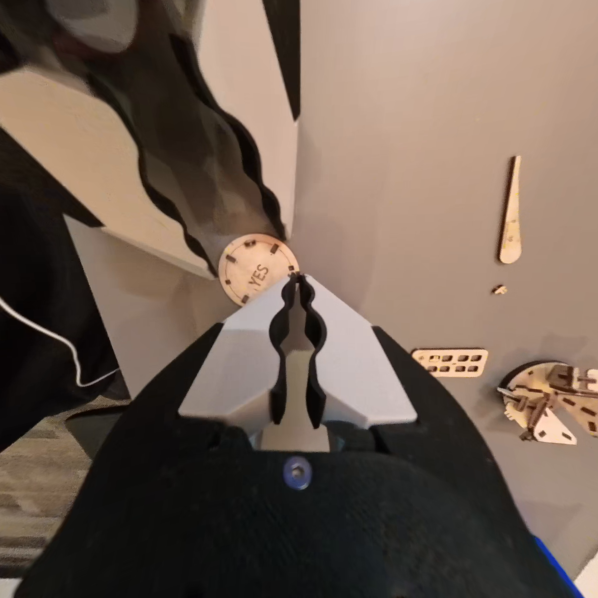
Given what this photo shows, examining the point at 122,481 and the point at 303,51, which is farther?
the point at 303,51

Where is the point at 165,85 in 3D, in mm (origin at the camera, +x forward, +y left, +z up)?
(126, 67, 108)

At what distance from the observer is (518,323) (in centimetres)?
17.5

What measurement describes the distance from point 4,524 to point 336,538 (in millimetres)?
2933

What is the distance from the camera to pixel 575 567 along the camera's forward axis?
30.6cm

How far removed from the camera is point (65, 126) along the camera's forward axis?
0.214 ft

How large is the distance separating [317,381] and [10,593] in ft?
10.844

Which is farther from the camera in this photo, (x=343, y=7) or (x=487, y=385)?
(x=487, y=385)

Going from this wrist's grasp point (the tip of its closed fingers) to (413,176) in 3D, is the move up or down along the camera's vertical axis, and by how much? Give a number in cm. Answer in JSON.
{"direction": "up", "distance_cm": 5.4}

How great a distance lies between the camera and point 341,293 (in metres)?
0.170

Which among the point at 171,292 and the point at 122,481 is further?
the point at 171,292

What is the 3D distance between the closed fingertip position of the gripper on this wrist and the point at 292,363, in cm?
7.8

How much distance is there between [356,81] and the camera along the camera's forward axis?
0.406ft

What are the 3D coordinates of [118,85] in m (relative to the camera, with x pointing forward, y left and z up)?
(0.127, 0.091, 0.108)

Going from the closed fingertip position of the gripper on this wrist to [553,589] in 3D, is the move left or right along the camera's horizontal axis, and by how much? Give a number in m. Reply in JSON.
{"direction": "right", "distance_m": 0.040}

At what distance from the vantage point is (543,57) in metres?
0.118

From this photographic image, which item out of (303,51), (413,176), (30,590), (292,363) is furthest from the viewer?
(292,363)

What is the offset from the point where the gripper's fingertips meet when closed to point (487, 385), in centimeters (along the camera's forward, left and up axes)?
(4.6, -14.9, -8.3)

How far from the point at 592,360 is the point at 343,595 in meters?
0.258

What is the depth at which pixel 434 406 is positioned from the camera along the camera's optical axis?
67 millimetres

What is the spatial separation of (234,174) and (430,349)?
17.6 cm

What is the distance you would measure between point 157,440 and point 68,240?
17.5 centimetres

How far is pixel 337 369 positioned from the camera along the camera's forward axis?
0.077 meters

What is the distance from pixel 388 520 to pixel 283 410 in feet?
0.133

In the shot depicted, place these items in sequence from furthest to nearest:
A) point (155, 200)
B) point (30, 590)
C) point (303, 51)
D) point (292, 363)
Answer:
point (292, 363) > point (303, 51) > point (155, 200) > point (30, 590)

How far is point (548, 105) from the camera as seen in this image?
0.125 m

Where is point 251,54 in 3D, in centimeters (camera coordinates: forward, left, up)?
(7.5, 1.4, 7.3)
